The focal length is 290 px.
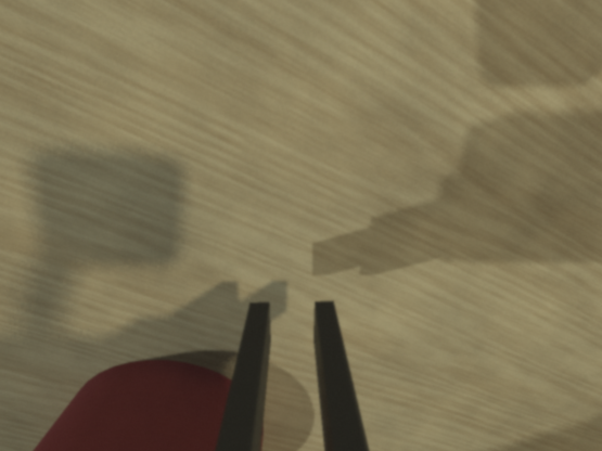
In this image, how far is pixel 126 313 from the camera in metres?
0.143

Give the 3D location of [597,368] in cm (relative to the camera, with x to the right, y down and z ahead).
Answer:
(17.7, 8.5, 16.3)

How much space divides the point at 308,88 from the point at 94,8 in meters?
0.072

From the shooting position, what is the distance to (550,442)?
0.621 feet

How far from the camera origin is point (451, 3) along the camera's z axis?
9.7 centimetres

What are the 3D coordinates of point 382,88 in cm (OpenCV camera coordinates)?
(3.0, -5.0, 10.7)

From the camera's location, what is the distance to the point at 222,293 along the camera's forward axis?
13.9 cm

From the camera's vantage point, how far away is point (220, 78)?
0.105 meters

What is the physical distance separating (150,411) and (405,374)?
132 millimetres

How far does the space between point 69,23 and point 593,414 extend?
338 mm

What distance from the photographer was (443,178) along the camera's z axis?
0.391 ft

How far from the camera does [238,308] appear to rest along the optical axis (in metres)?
0.143

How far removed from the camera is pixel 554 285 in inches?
5.52

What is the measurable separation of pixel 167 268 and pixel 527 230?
0.166 meters

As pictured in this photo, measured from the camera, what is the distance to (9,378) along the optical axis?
0.517 ft

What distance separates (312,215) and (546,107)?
99mm

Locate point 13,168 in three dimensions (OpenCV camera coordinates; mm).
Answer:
(-110, -22, 116)
